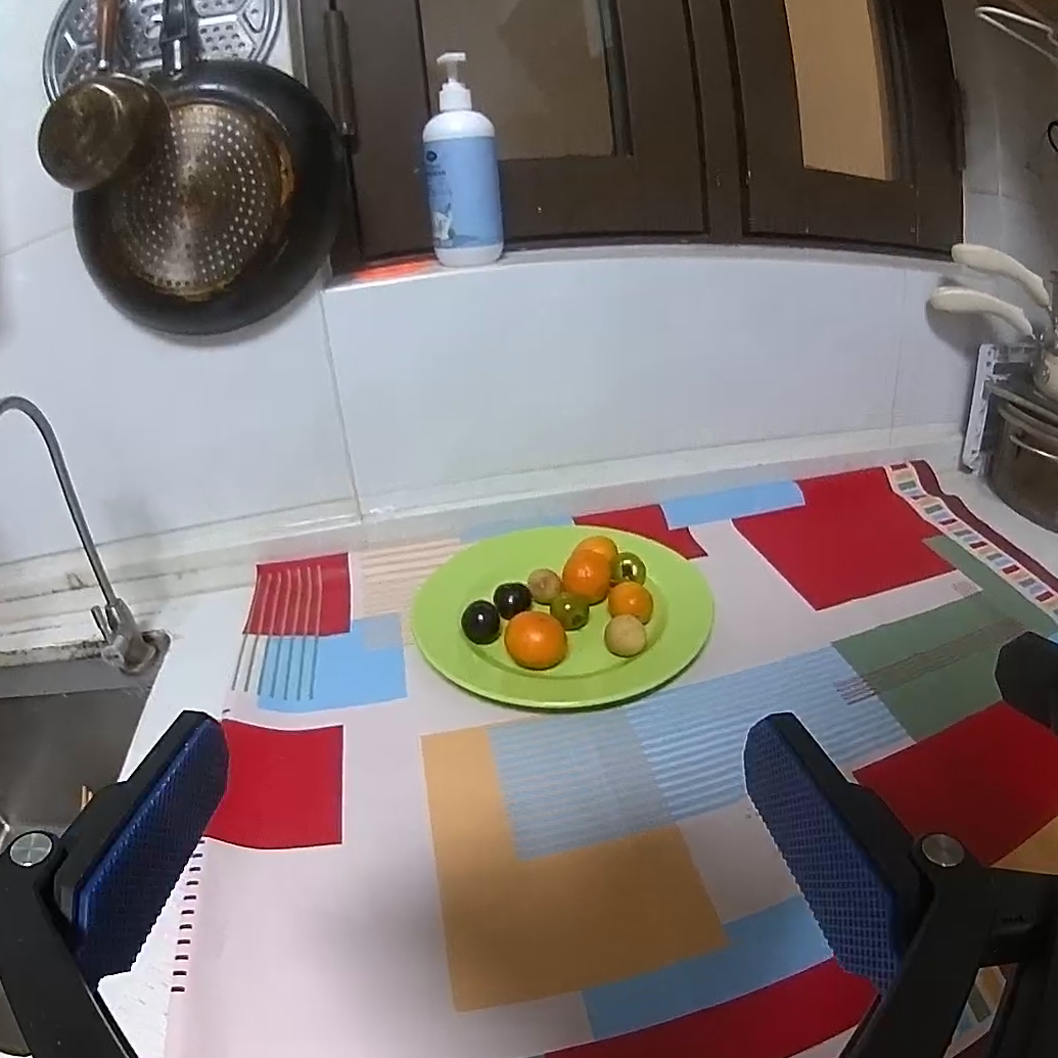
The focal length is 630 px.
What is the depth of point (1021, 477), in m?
0.503
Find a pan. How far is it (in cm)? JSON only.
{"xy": [207, 238], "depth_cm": 38.7}
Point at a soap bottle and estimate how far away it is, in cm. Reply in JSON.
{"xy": [462, 161], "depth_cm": 42.9}
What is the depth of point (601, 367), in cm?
52.6
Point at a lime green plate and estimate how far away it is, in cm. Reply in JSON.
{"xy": [593, 677], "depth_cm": 39.2}
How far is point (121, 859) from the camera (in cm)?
6.7
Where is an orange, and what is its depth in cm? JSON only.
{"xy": [536, 640], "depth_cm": 39.8}
